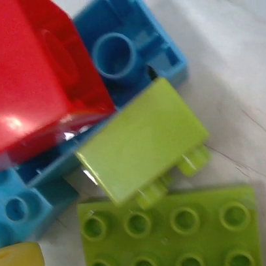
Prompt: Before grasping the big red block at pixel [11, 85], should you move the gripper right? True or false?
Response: false

